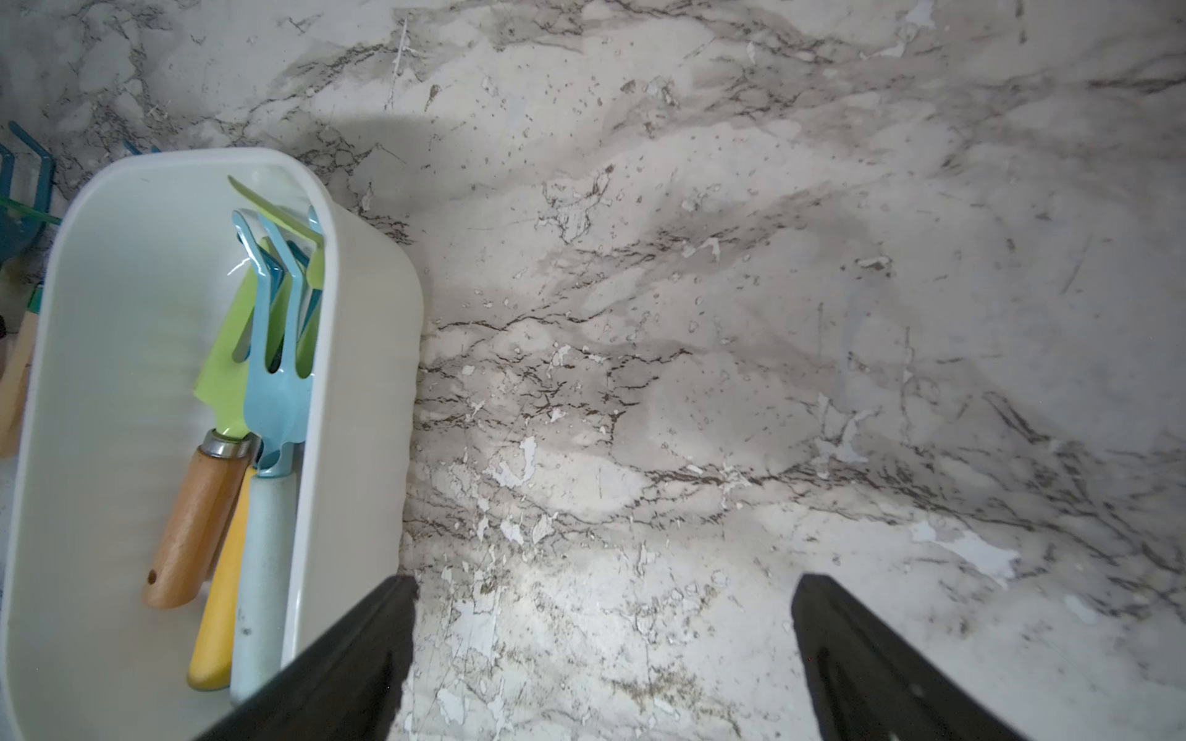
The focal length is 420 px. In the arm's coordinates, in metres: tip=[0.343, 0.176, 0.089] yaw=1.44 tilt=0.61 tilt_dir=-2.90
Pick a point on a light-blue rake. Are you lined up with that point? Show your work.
Light-blue rake: at (277, 402)
Where the gripper would land if lowered straight down: (645, 518)
Offset right in the picture ≈ -0.176 m
Offset up in the picture ≈ 0.043 m
Picture right, in the arm's axes = (cos(yaw), sin(yaw)) = (cos(1.44), sin(1.44)) = (0.130, 0.991)
Picture up, in the arm's axes = (-sin(yaw), cos(yaw)) = (-0.991, 0.130)
Move = offset right × picture right + offset up × picture up = -0.176 × (0.130, 0.991) + 0.043 × (-0.991, 0.130) = (-0.065, -0.169) m
New position = tip + move = (0.343, 0.176) + (-0.065, -0.169) = (0.278, 0.007) m
Length of the move = √((-0.065)² + (-0.169)²) = 0.181 m
Lined up (within 0.02 m)? 0.181 ≥ 0.02, so no
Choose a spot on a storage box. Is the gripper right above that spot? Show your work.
Storage box: at (359, 384)
Where the gripper would land if lowered straight down: (645, 518)
Offset right in the picture ≈ -0.102 m
Offset up in the picture ≈ 0.050 m
Picture right, in the arm's axes = (cos(yaw), sin(yaw)) = (cos(1.44), sin(1.44)) = (0.130, 0.991)
Picture up, in the arm's axes = (-sin(yaw), cos(yaw)) = (-0.991, 0.130)
Move = offset right × picture right + offset up × picture up = -0.102 × (0.130, 0.991) + 0.050 × (-0.991, 0.130) = (-0.063, -0.095) m
New position = tip + move = (0.343, 0.176) + (-0.063, -0.095) = (0.280, 0.081) m
Length of the move = √((-0.063)² + (-0.095)²) = 0.114 m
Lined up (within 0.02 m)? 0.114 ≥ 0.02, so no
